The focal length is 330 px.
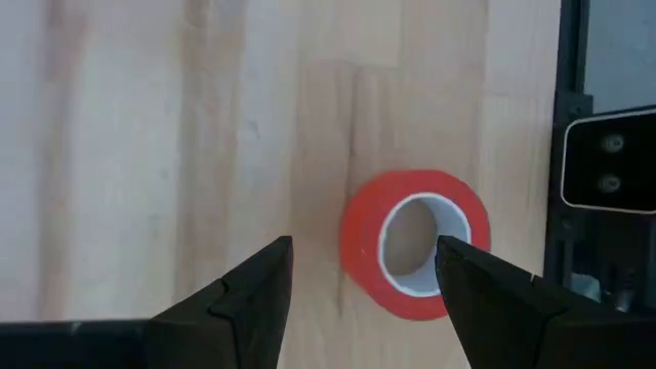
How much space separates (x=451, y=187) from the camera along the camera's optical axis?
13.4cm

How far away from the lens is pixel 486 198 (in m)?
0.165

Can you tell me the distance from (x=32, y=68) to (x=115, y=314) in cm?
9.8

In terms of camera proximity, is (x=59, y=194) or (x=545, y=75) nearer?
(x=59, y=194)

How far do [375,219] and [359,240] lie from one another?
0.034ft

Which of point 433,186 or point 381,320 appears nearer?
point 433,186

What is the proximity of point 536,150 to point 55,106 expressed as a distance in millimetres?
216

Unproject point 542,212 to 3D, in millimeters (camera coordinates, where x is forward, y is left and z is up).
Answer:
(172, -111, -13)

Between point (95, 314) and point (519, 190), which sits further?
point (519, 190)

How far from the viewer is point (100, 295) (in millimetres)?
128

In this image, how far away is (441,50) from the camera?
159 mm

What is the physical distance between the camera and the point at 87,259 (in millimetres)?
127

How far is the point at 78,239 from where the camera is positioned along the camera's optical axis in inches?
4.95

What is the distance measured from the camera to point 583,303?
61 millimetres

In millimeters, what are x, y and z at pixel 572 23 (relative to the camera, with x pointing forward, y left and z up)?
(175, -129, 88)

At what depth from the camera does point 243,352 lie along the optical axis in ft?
0.210

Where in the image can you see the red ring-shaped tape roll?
(416, 246)

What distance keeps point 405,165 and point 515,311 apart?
0.317 ft
